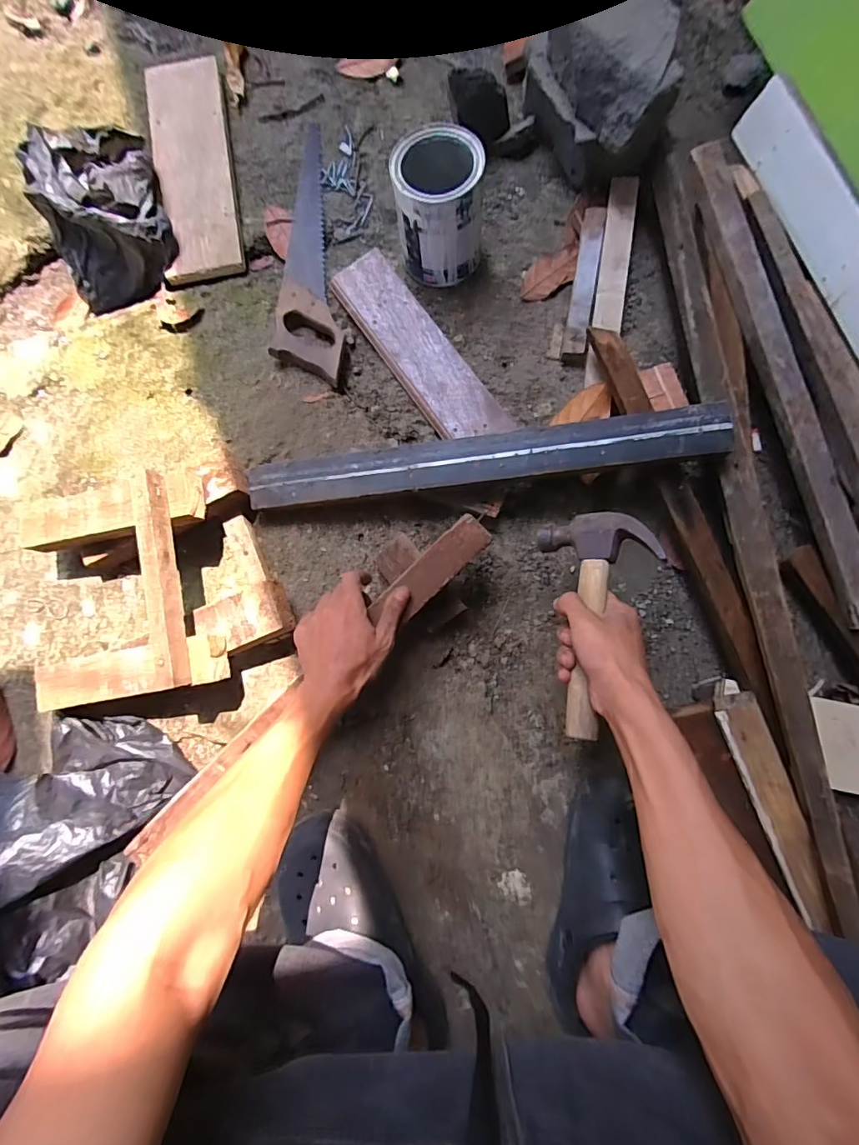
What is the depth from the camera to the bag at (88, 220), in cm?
66.5
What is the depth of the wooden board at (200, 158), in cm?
70.9
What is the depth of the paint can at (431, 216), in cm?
61.6
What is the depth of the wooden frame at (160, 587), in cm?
56.6
